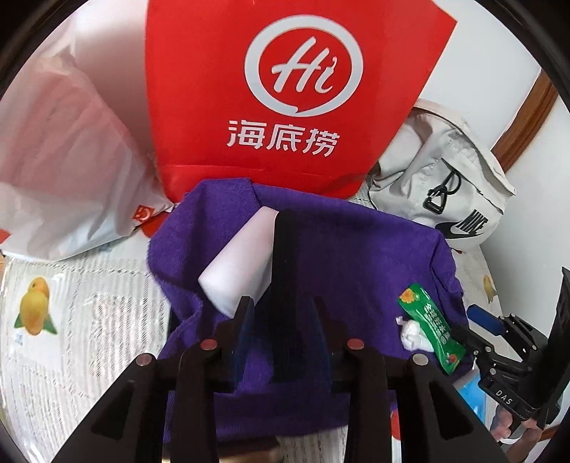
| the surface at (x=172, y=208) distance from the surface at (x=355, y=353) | 21.8 centimeters. |
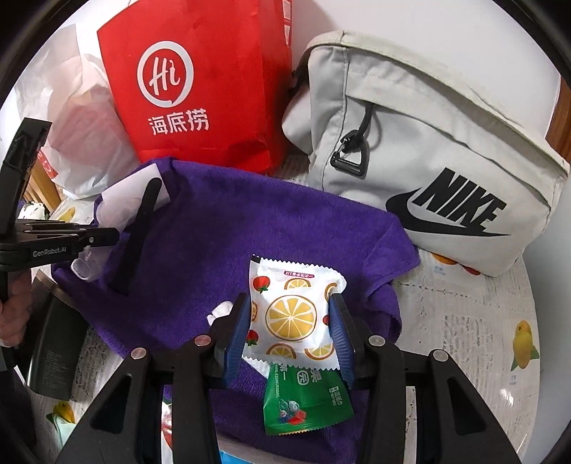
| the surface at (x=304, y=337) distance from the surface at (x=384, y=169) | 14.0 centimeters. |
